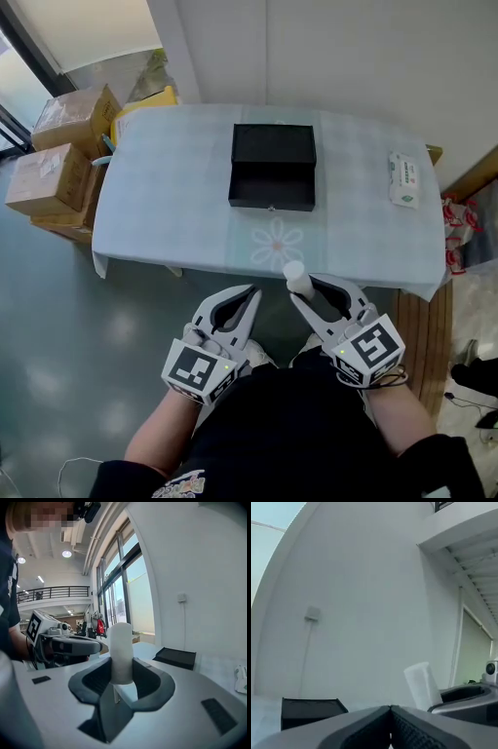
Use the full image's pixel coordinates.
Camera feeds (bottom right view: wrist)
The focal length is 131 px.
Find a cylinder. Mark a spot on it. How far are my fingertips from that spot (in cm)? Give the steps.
Where the fingertips would meet: at (394, 703), depth ≈ 11.0 cm
Cylinder: at (419, 684), depth ≈ 14.1 cm
Ahead = object depth − fingertip depth = 14.1 − 11.0 = 3.1 cm
Right of the fingertips ≈ 3.0 cm
Down from the fingertips ≈ -0.7 cm
Distance = √(ahead² + right² + down²) = √(3.1² + 3.0² + (-0.7)²) = 4.4 cm
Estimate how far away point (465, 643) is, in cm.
241.3
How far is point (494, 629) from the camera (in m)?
3.160
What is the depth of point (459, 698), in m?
0.185
